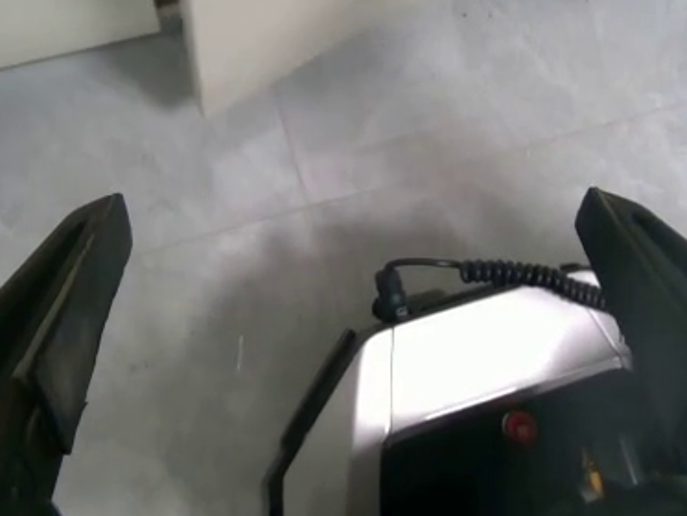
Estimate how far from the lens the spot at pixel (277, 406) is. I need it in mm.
The image puts the spot at pixel (277, 406) at a depth of 747 mm.

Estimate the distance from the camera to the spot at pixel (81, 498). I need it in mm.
From the lens, the spot at pixel (81, 498) is about 694 mm away.

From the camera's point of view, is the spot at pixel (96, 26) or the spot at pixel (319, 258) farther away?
For the spot at pixel (319, 258) versus the spot at pixel (96, 26), the deeper object is the spot at pixel (319, 258).

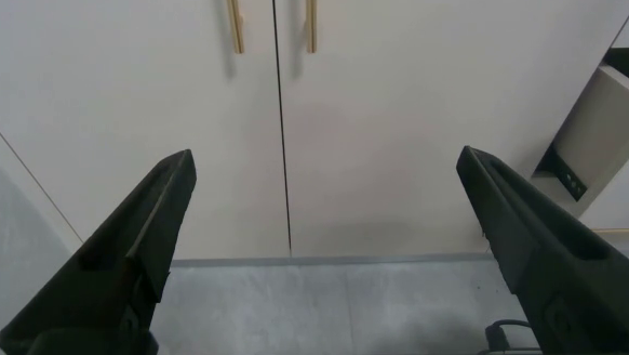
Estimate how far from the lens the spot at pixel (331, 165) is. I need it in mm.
The image puts the spot at pixel (331, 165) at a depth of 537 mm.

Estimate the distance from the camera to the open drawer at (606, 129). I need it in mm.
From the lens, the open drawer at (606, 129) is about 471 mm away.

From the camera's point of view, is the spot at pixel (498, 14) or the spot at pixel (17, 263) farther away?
For the spot at pixel (17, 263) versus the spot at pixel (498, 14), the deeper object is the spot at pixel (17, 263).

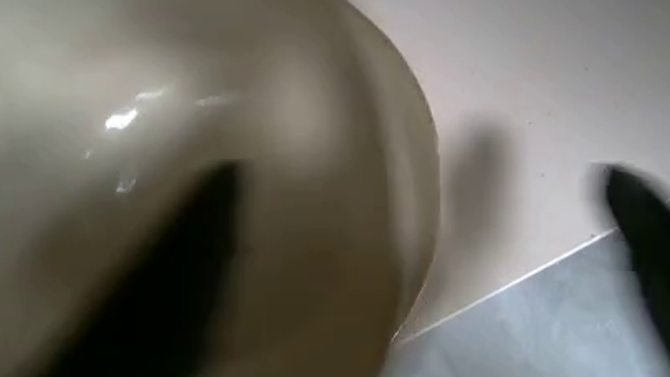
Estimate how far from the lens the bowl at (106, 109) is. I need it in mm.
The image puts the bowl at (106, 109) at a depth of 162 mm.

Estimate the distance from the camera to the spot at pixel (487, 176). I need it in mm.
From the lens, the spot at pixel (487, 176) is about 168 mm away.

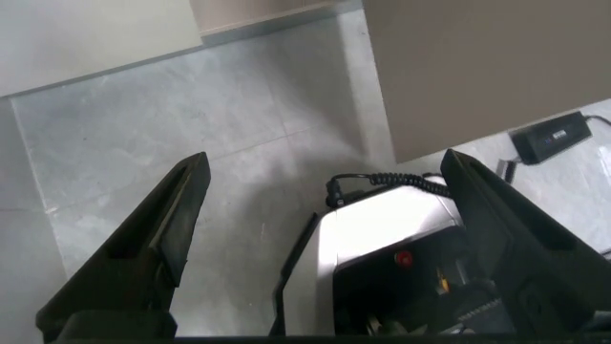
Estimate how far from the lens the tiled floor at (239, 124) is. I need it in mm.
The image puts the tiled floor at (239, 124) at a depth of 764 mm.

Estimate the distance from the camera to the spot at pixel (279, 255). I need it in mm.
From the lens, the spot at pixel (279, 255) is about 742 mm away.

